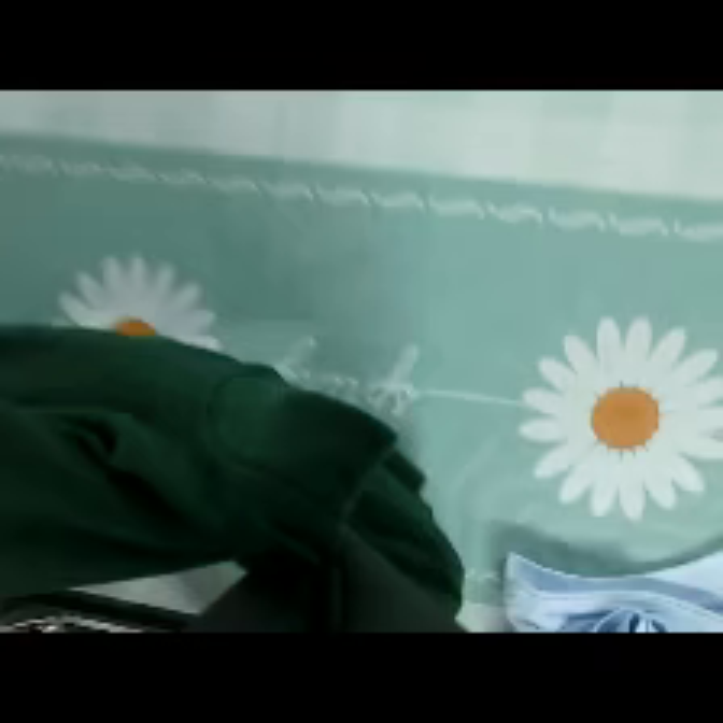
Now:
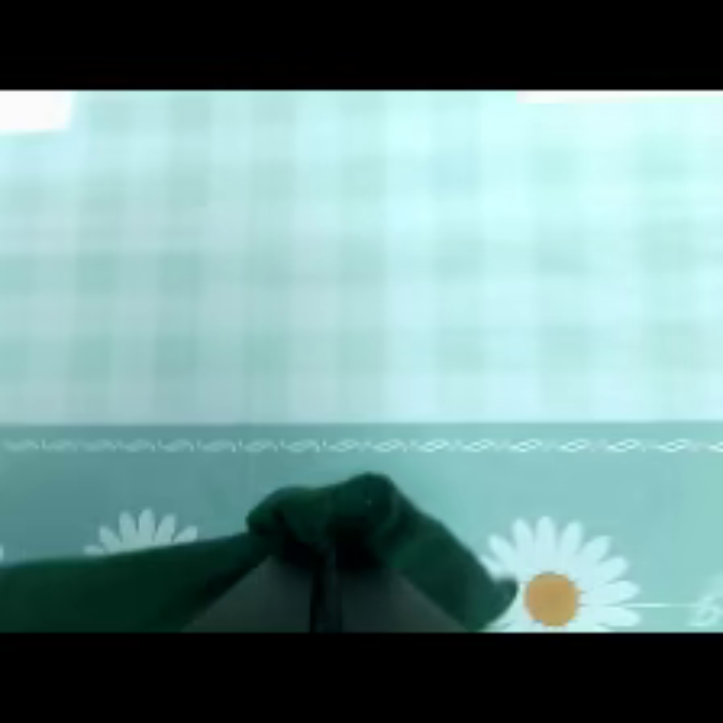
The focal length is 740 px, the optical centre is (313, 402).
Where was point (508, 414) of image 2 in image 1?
[610, 173]
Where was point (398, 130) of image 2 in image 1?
out of view
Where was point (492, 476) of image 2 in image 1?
[571, 257]
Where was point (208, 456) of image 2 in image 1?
[198, 196]
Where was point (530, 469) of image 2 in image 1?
[625, 253]
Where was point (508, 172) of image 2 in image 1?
out of view
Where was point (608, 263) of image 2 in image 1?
out of view
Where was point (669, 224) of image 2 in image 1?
out of view
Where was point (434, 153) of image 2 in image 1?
out of view
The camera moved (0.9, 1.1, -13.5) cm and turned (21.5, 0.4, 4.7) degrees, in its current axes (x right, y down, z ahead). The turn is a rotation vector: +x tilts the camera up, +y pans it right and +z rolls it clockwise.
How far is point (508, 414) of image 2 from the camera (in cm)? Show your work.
In image 1: (610, 173)
Lens distortion: small
Corrected for the turn = (610, 173) rotated by (-21.5, -0.4, -4.7) degrees = (582, 436)
Parallax in x = 582 − 508 = 74 px
Pixels from centre = 582 − 313 = 269 px
Depth = (focal length × move right − pixels from centre × move ahead) ÷ parallax = (740 × 0.9 − 269 × (-13.5)) ÷ 74 = (666 − (-3631.5)) ÷ 74 = 4297.5 ÷ 74 = 58.1 cm
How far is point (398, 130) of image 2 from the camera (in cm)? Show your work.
In image 1: out of view, so can't triangulate
Estimated depth ≈ 64.4 cm
